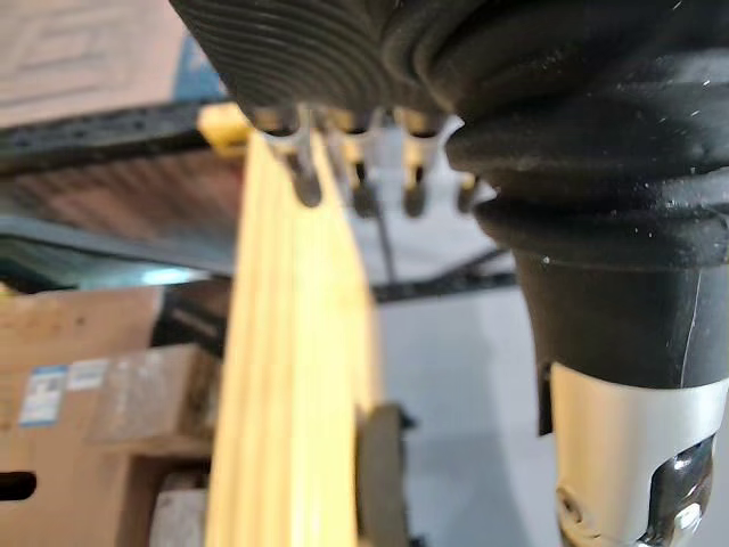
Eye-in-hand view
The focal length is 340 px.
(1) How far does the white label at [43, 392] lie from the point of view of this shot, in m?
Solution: Close to 0.356 metres.
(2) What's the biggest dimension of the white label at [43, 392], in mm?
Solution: It's about 59 millimetres long.
